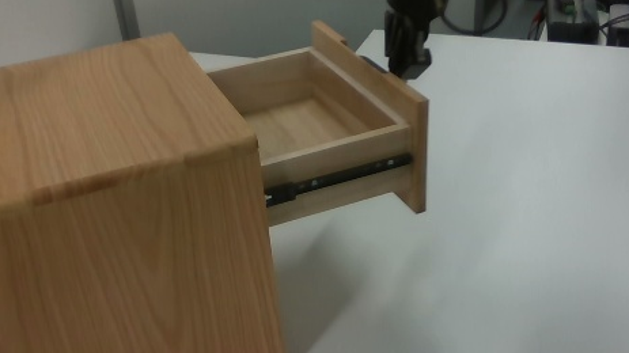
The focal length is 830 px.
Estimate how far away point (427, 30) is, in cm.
100.3
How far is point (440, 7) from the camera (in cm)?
99.1
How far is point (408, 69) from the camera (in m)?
1.027
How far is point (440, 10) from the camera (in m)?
0.994
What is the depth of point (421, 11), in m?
0.985
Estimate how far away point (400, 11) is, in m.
0.993
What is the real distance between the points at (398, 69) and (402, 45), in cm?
3.2
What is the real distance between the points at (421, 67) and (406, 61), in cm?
2.0
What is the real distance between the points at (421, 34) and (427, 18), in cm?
2.2
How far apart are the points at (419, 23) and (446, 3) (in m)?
0.041
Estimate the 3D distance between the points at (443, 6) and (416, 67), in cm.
7.9
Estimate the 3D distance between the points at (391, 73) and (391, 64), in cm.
1.2
